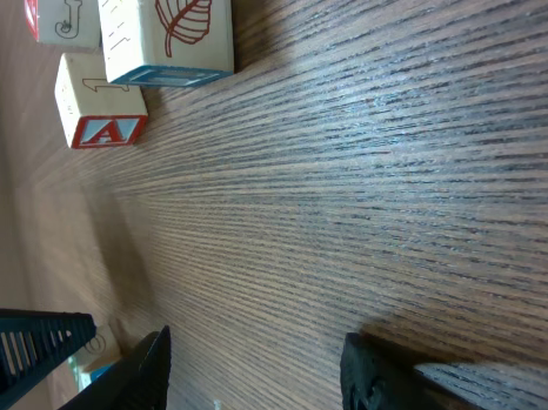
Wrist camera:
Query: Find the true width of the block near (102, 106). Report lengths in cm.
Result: That'd be about 3.8 cm.
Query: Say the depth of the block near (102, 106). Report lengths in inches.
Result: Estimated at 6.2 in.
